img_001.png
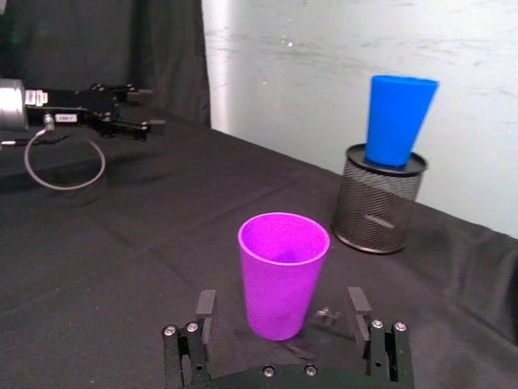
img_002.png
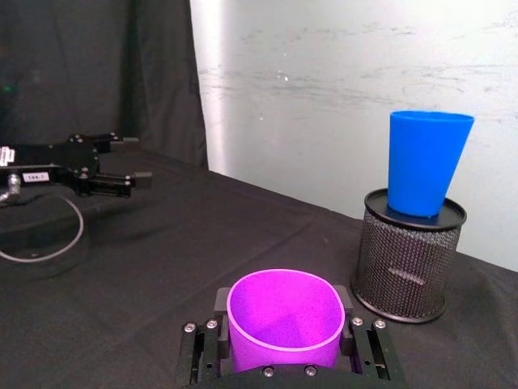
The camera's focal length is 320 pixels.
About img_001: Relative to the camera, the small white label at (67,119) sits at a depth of 37.3 cm.
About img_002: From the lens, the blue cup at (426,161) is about 24.7 cm away.
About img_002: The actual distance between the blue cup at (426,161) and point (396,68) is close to 49.3 cm.
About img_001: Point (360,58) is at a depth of 74.4 cm.
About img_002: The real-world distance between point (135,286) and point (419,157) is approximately 29.3 cm.
